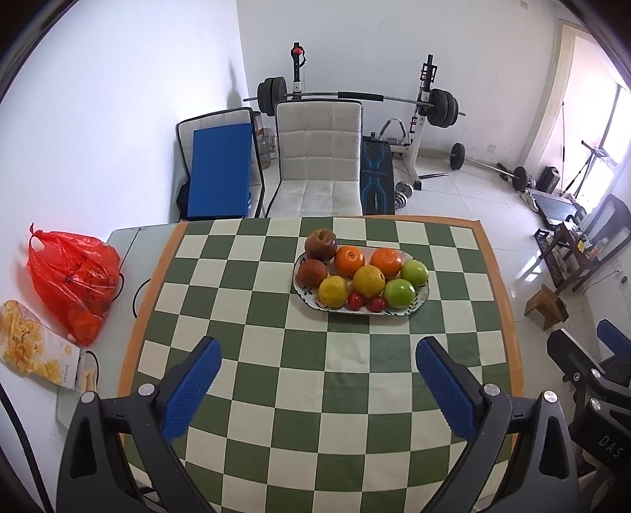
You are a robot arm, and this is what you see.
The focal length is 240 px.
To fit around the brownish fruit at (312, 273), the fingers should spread 5.5 cm.
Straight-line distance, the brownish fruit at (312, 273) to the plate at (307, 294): 4.6 cm.
